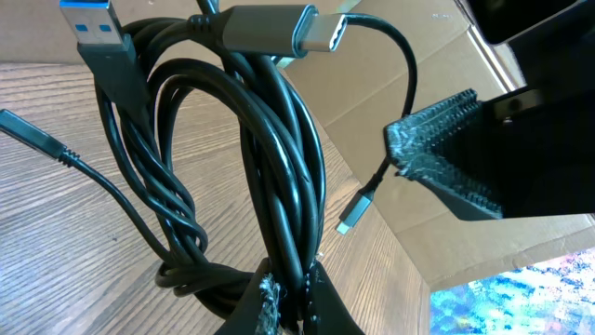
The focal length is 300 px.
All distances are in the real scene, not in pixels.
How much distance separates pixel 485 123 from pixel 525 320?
3.172 ft

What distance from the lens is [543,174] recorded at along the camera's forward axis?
0.137 meters

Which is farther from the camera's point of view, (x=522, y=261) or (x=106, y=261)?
(x=522, y=261)

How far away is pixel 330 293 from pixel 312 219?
2.1cm

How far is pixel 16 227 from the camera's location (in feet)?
0.837

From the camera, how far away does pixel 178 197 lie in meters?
0.142

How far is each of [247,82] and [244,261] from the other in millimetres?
375

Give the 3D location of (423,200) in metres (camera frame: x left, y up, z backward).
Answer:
(-0.349, -0.091, -0.842)

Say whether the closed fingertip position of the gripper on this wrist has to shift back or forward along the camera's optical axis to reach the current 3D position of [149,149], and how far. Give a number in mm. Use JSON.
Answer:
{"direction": "forward", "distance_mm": 32}

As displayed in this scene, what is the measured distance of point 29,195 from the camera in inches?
10.73

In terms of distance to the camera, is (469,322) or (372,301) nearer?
(372,301)

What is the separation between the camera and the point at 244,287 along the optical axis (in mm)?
115

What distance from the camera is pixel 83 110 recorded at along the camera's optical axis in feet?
1.158

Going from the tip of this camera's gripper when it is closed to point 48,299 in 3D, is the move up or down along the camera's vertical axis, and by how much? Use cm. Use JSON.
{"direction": "down", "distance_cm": 7.5}

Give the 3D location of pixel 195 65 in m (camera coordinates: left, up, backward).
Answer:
(0.033, 0.033, -0.096)

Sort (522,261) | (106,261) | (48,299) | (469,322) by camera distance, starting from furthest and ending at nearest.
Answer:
(469,322) > (522,261) > (106,261) > (48,299)

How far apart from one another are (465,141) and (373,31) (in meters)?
0.724

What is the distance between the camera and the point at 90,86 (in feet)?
1.233

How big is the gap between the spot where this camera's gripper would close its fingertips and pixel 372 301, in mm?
603

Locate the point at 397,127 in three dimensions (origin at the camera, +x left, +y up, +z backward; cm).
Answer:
(-3.8, 1.5, -11.6)

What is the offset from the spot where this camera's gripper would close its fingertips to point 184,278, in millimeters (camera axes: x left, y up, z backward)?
(47, -13, -32)

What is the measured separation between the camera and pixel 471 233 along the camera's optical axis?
81.6 centimetres

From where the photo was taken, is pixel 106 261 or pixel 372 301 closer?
pixel 106 261

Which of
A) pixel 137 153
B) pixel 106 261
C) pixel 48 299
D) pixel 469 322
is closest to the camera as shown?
pixel 137 153

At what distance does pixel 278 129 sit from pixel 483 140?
12.2 centimetres

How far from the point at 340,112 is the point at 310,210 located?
811mm

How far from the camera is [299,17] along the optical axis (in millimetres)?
75
